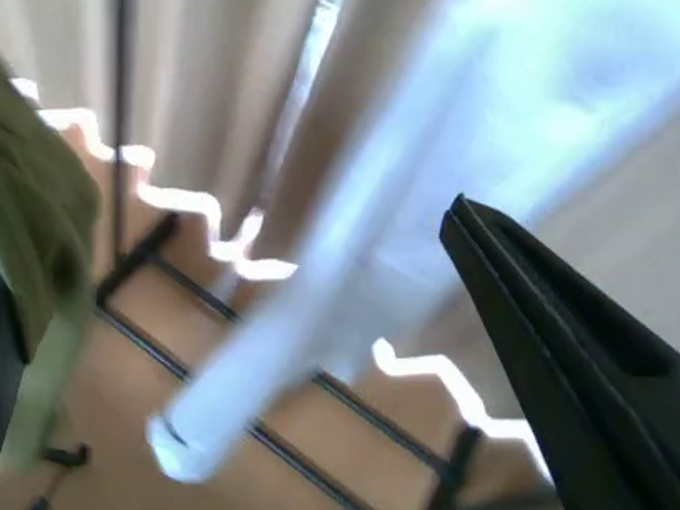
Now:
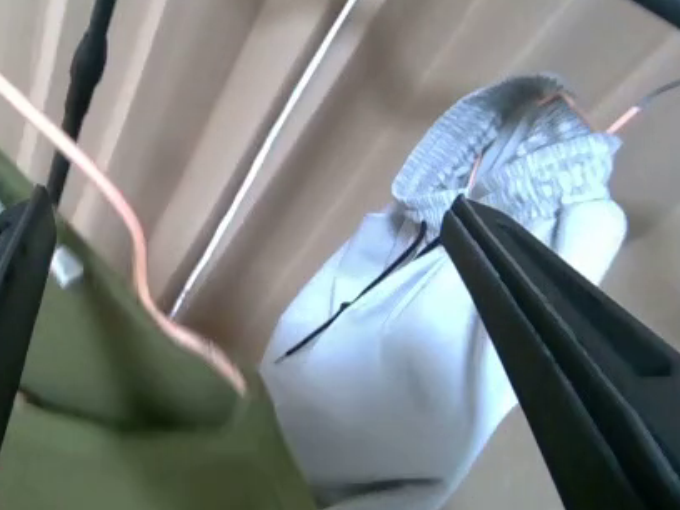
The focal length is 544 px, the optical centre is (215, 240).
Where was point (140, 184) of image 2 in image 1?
[214, 20]
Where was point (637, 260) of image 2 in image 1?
out of view
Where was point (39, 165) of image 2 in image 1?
[102, 34]
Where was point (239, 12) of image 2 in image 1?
out of view
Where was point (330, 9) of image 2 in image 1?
out of view
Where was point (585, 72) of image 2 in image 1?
out of view
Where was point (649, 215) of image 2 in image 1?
out of view
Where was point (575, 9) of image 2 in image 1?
out of view
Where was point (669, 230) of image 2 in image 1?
out of view
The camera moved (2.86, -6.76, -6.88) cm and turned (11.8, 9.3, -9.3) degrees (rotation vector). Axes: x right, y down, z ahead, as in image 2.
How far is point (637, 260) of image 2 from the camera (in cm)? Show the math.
In image 1: out of view, so can't triangulate
Depth by eye ≈ 57.6 cm
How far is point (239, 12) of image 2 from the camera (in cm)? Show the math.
In image 1: out of view, so can't triangulate
Depth by eye ≈ 63.2 cm
